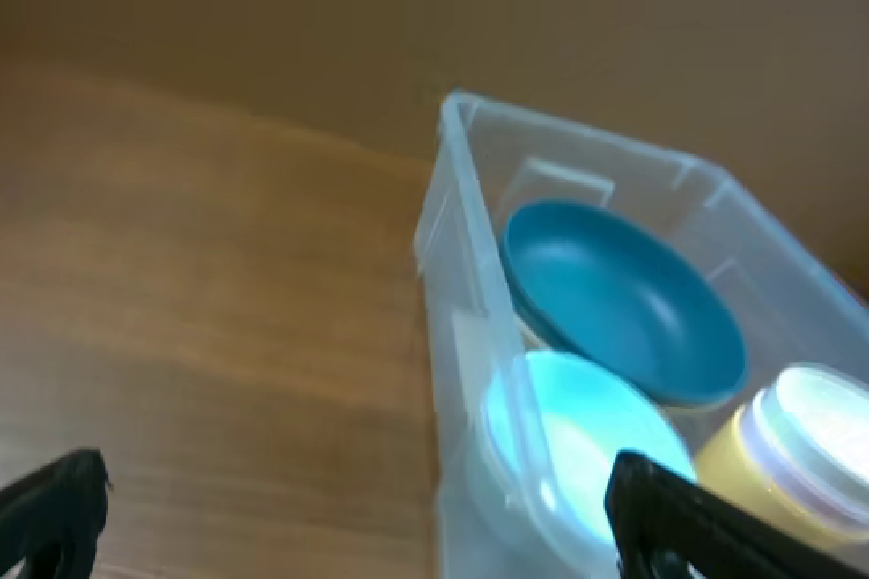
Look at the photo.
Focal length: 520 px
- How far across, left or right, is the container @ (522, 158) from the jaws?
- Right: 14.6 centimetres
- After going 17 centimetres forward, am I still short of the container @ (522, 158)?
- Yep
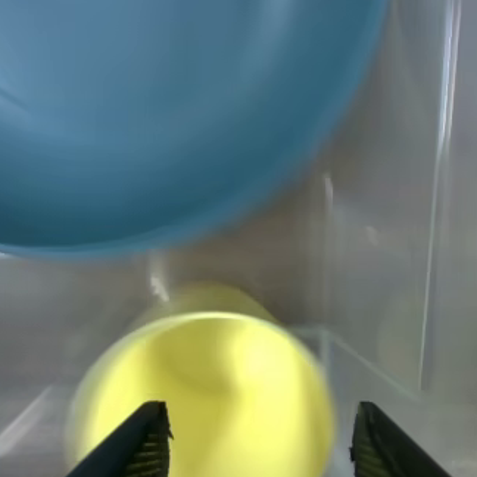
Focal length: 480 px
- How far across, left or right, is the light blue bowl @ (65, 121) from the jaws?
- Left: 7.9 centimetres
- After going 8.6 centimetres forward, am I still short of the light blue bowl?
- Yep
